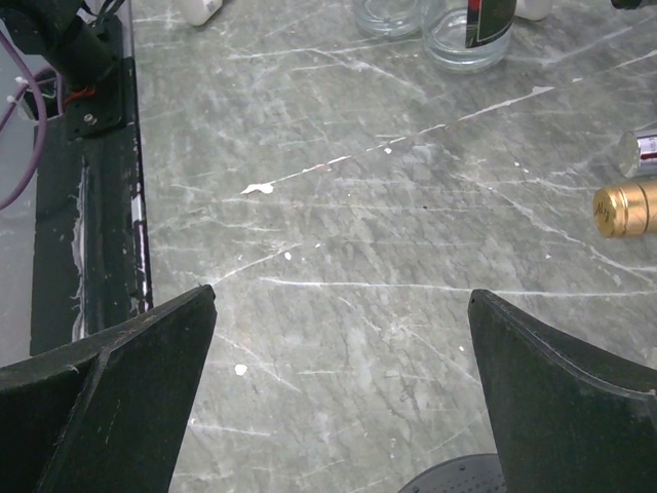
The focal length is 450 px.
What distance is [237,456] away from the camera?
1.148ft

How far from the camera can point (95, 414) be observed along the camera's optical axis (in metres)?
0.087

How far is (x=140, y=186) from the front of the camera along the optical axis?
48.6cm

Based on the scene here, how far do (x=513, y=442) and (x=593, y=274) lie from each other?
11.63 inches

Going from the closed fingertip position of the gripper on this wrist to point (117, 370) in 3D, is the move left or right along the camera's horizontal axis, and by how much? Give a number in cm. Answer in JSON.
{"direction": "left", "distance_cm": 4.7}

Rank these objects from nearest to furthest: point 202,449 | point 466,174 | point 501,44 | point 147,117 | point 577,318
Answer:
point 577,318
point 202,449
point 466,174
point 501,44
point 147,117

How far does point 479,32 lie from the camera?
0.407 meters

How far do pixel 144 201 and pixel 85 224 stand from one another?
64 millimetres

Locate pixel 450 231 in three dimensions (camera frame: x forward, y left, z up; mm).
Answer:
(388, -108, 13)

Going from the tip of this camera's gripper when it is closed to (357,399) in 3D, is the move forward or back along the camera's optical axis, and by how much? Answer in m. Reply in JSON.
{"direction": "forward", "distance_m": 0.198}

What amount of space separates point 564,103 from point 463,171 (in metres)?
0.123

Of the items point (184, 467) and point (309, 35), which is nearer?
point (184, 467)

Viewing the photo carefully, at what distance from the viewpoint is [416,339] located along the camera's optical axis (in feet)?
1.168

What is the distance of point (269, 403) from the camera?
1.186 feet

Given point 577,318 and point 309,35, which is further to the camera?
point 309,35

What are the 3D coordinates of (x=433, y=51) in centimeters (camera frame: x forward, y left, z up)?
(47.6, -11.5, 21.2)

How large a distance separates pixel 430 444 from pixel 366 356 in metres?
0.080

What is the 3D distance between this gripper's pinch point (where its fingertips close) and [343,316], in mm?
232

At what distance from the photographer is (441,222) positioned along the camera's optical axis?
393mm

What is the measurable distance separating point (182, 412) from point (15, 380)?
58 millimetres

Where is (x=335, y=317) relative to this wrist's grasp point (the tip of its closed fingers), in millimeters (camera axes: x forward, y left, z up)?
(229, -3, -42)

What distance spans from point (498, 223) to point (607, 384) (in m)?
0.333

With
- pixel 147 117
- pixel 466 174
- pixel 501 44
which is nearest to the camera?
pixel 466 174

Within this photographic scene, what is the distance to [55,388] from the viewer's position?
0.251 ft

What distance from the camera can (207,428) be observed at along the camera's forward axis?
0.364 metres

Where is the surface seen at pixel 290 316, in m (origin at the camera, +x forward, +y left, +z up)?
(0.388, 0.033, -0.061)
